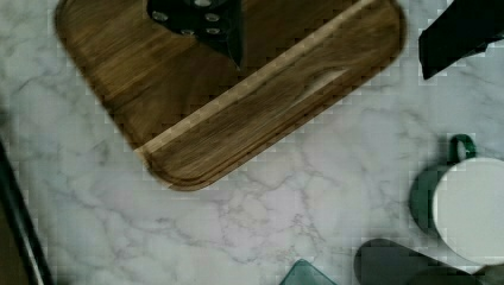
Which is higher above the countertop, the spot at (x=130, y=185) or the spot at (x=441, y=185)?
the spot at (x=441, y=185)
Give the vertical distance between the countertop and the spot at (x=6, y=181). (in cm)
8.3 cm
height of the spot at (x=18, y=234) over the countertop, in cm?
8.6 cm
